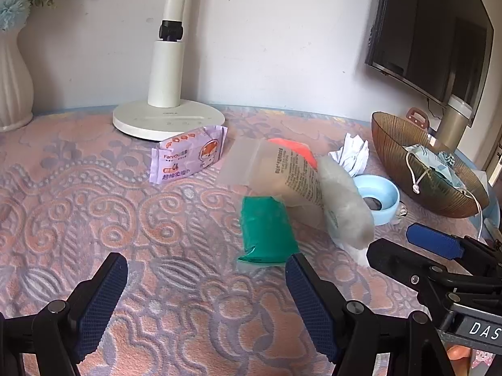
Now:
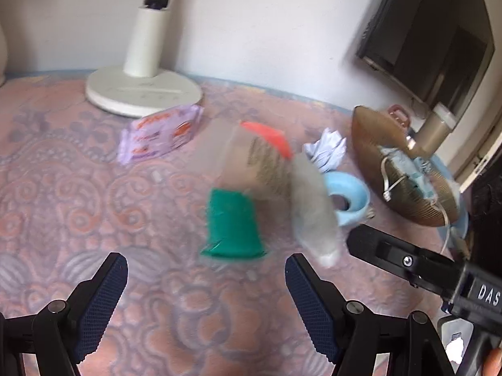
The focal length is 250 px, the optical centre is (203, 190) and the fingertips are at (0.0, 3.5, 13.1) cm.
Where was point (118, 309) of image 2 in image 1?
[152, 318]
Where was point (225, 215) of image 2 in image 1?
[257, 221]
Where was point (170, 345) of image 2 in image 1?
[208, 354]
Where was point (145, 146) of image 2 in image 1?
[174, 164]
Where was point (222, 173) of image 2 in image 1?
[251, 182]
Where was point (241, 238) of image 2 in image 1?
[276, 242]
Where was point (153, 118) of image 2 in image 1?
[179, 138]
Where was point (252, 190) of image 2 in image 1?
[283, 196]
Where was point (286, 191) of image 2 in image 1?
[317, 196]
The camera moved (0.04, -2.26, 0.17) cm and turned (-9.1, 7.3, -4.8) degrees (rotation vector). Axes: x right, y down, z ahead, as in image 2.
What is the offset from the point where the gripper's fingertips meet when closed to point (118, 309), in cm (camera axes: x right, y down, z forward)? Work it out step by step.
Same point in image 1: (152, 318)
Lens distortion: significant, but it mostly cancels in the depth
Corrected for the turn = (152, 318) rotated by (9.1, -7.3, 4.8) degrees = (113, 269)
Shift in y = 269 - 309 = -40 px
Pixels from centre = 269 - 190 = 79 px
Depth = (focal length * move down - pixels from centre * move ahead) / shift = (250 * (-2.26) - 79 * 0.17) / (-40) = (-565 - 13.43) / (-40) = -578.43 / (-40) = 14.5 cm
Right of the camera ≈ -5.6 cm
Down from the camera ≈ 7.9 cm
From the fingertips = (right, down, depth) - fingertips = (-5.6, 7.9, 14.5) - (0.0, 3.5, 13.1) = (-5.6, 4.4, 1.4) cm
Is that point where the fingertips would close? no
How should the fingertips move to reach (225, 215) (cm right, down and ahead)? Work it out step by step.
Same point in image 1: (257, 221)
Lens distortion: small
Corrected for the turn = (257, 221) rotated by (9.1, -7.3, 4.8) degrees = (223, 184)
Shift in y = 184 - 215 = -31 px
Pixels from centre = 184 - 190 = -6 px
Depth = (focal length * move down - pixels from centre * move ahead) / shift = (250 * (-2.26) - (-6) * 0.17) / (-31) = (-565 - (-1.02)) / (-31) = -563.98 / (-31) = 18.2 cm
Right of the camera = (x - centre x) * depth / focal length = (225 - 203) * 18.2 / 250 = 1.6 cm
Down from the camera = (y - centre y) * depth / focal length = (215 - 190) * 18.2 / 250 = 1.8 cm
From the fingertips = (right, down, depth) - fingertips = (1.6, 1.8, 18.2) - (0.0, 3.5, 13.1) = (1.6, -1.7, 5.1) cm
Is that point where the fingertips would close? no
